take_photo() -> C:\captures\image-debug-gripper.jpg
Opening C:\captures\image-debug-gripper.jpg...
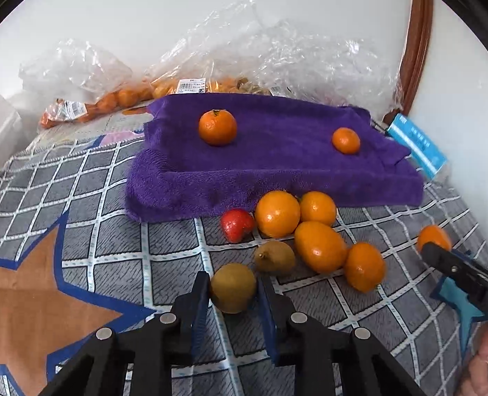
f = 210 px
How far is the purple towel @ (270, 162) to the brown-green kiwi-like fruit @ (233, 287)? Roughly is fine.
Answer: Roughly 6 in.
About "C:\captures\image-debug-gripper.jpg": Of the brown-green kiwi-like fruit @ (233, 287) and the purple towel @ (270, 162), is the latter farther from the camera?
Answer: Yes.
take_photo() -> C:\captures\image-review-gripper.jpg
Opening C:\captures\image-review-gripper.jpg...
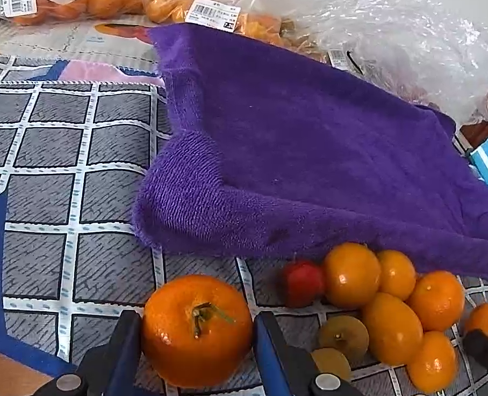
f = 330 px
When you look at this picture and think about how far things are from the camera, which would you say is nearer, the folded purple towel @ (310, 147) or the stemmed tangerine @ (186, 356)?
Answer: The stemmed tangerine.
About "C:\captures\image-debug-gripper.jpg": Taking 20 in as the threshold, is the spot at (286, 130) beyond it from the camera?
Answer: No.
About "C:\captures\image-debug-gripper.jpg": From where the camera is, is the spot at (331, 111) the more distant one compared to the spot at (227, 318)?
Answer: Yes.
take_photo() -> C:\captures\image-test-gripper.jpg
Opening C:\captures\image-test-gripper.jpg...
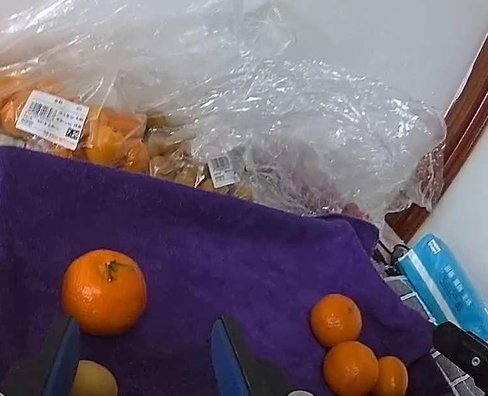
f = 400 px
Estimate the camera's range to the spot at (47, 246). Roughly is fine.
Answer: Roughly 8 in.
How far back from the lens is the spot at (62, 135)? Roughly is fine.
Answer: Roughly 11 in.
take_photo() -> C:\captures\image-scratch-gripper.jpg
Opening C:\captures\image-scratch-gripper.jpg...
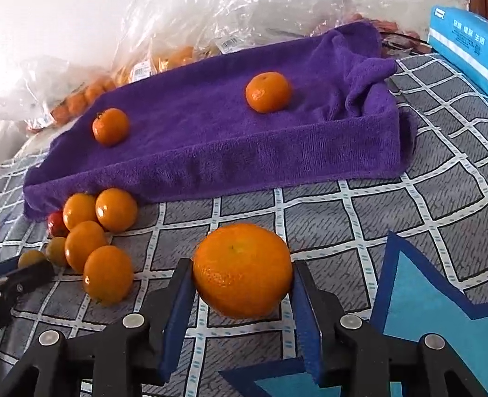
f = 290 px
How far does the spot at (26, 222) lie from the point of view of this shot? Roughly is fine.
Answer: Roughly 9 in.
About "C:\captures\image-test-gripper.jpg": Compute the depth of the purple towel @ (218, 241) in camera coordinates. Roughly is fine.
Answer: Roughly 12 in.
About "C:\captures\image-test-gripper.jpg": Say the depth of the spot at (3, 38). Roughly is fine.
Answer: Roughly 11 in.
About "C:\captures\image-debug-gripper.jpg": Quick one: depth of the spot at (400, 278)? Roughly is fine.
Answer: Roughly 5 in.
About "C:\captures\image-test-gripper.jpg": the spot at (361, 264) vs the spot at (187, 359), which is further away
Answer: The spot at (361, 264).
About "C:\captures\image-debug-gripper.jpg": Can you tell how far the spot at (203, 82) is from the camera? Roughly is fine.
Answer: Roughly 13 in.
